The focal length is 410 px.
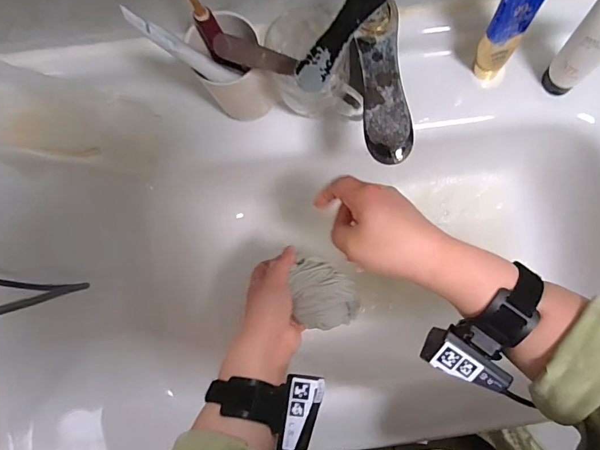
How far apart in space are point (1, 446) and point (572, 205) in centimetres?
72.8

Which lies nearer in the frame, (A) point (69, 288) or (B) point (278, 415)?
(B) point (278, 415)

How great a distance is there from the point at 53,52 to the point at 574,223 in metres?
0.619

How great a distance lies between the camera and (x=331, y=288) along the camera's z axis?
46.3cm

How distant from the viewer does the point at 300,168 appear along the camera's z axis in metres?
0.615

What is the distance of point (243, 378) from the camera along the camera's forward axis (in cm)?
37.9

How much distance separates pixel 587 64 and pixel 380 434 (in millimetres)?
457

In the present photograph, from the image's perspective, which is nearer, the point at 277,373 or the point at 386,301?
the point at 277,373

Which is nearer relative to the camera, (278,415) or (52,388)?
(278,415)

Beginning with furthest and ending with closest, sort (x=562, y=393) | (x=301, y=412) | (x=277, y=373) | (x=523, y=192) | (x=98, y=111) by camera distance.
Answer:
(x=523, y=192)
(x=98, y=111)
(x=277, y=373)
(x=301, y=412)
(x=562, y=393)

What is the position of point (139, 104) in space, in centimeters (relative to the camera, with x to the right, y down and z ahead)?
(-16.8, -12.7, 50.4)

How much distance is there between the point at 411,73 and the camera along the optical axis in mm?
589

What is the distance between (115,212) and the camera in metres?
0.525

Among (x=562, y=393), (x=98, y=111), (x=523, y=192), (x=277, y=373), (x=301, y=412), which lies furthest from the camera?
(x=523, y=192)

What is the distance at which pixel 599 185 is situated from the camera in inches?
18.28

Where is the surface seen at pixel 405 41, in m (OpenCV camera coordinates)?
(0.148, -0.246, 0.577)

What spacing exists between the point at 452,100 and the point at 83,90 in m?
0.448

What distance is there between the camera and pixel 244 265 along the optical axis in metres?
0.603

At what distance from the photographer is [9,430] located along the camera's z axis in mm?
491

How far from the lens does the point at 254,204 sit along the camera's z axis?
60.8 cm

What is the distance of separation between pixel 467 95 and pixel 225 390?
49.5cm

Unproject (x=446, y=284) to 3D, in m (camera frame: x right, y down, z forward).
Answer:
(0.110, 0.044, 0.291)

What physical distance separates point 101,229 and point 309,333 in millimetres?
276
